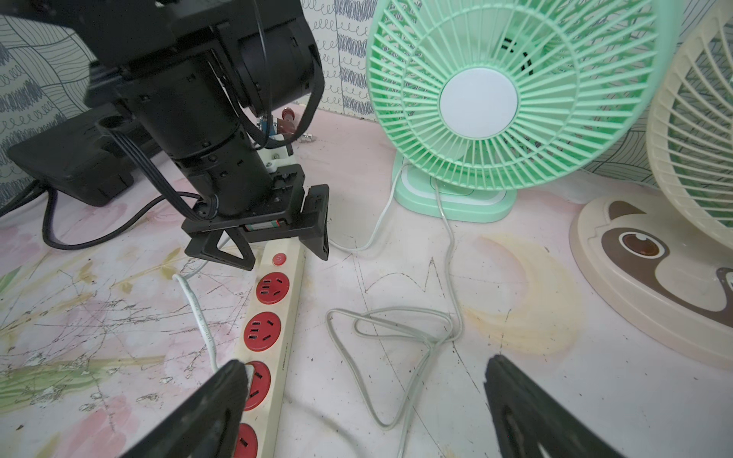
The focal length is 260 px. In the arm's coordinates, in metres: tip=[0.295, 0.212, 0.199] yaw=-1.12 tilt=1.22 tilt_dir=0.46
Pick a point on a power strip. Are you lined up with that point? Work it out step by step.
Power strip: at (268, 323)
Where the gripper would land, going straight down: (368, 437)
Offset right in the image ≈ -0.102 m
Offset up in the image ≈ 0.085 m
Image right, in the arm's axes = (cos(yaw), sin(yaw)) = (cos(-1.12), sin(-1.12)) = (0.436, -0.900)
Image up, in the arm's axes = (-sin(yaw), cos(yaw)) = (0.900, 0.436)
Move = offset right · image right + offset up · image up = -0.102 · (0.436, -0.900) + 0.085 · (0.900, 0.436) = (0.032, 0.129) m
Target = tip + move = (0.295, 0.212) + (0.032, 0.129) = (0.327, 0.341) m
Length of the move = √(0.032² + 0.129²) = 0.133 m
Lined up (within 0.02 m)? 0.133 ≥ 0.02, so no
